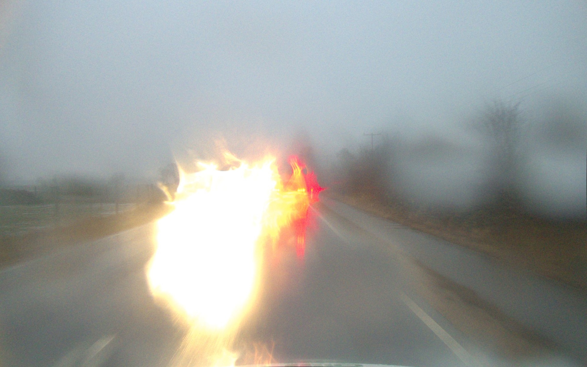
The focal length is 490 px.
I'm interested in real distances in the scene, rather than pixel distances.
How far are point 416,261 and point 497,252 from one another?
2.72 metres

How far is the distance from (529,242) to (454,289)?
19.5ft

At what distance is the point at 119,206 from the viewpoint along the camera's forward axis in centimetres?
2819

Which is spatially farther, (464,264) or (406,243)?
(406,243)

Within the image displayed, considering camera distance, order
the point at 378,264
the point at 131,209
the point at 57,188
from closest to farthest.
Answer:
1. the point at 378,264
2. the point at 57,188
3. the point at 131,209

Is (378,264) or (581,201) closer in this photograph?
(378,264)

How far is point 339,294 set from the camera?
277 inches

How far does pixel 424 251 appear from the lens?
485 inches

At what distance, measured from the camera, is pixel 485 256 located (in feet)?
40.6

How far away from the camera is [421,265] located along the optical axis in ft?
33.4

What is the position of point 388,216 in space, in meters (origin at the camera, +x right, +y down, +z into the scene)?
(4.48, 1.67, 24.43)

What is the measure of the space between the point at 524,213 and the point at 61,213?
57.4ft

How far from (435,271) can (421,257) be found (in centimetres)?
172

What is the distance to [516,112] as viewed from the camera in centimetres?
2485

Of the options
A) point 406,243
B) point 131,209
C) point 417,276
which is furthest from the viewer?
point 131,209

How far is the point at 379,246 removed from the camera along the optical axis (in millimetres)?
13014

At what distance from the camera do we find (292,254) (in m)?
21.0

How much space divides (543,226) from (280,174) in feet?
35.6

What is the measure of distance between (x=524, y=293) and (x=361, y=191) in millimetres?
35721

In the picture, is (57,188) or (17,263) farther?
(57,188)

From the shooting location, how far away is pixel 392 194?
29707 millimetres

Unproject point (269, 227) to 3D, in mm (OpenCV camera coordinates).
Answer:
(-1239, 1898, 21062)

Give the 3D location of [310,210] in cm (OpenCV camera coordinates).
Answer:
(50, 125, 2118)
